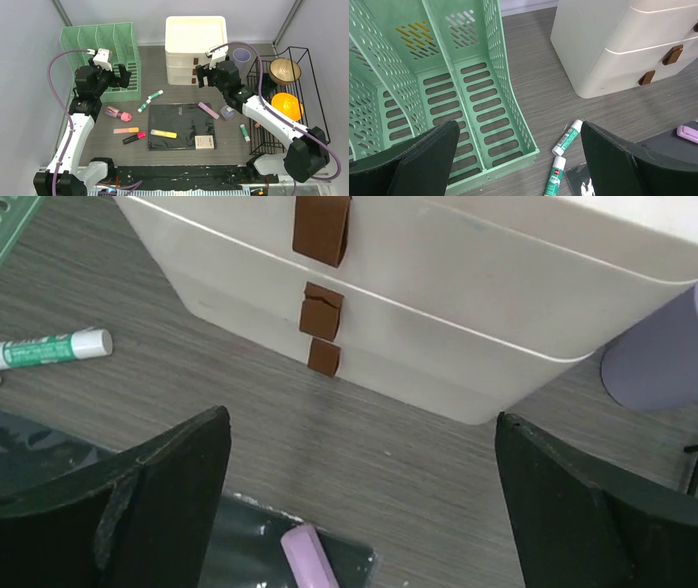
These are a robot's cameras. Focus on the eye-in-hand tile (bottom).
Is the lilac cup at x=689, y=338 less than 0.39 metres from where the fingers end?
Yes

